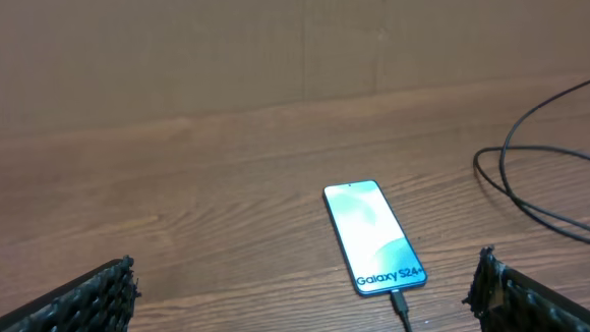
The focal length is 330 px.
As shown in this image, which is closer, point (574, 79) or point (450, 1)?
point (450, 1)

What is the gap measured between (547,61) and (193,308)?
84.9cm

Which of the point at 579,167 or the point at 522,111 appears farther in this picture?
the point at 522,111

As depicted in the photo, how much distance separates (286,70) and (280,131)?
0.408ft

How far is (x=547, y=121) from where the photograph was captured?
57.4 centimetres

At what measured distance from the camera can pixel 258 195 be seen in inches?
17.63

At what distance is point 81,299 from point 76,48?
0.580 metres

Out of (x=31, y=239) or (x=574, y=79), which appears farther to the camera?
(x=574, y=79)

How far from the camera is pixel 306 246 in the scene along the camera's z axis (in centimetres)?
37.9

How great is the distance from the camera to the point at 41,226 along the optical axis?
1.357ft

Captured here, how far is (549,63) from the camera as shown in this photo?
0.723 meters

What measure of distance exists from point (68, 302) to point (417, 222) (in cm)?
39.2

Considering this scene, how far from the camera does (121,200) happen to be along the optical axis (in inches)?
17.63

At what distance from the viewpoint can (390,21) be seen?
1.951 ft

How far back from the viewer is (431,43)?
0.636 meters

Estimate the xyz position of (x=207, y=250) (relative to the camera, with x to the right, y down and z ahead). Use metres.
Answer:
(-0.101, 0.096, 0.380)

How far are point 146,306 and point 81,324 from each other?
0.965 ft

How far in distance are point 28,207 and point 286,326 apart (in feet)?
1.263

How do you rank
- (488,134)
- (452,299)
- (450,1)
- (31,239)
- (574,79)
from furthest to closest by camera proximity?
(574,79), (450,1), (488,134), (31,239), (452,299)

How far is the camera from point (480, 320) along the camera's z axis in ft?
0.306

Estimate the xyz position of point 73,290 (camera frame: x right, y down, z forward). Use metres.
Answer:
(-0.047, 0.026, 0.070)

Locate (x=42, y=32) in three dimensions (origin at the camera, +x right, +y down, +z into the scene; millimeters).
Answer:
(-384, -203, 494)

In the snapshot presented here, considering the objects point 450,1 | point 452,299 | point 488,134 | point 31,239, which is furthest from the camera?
point 450,1
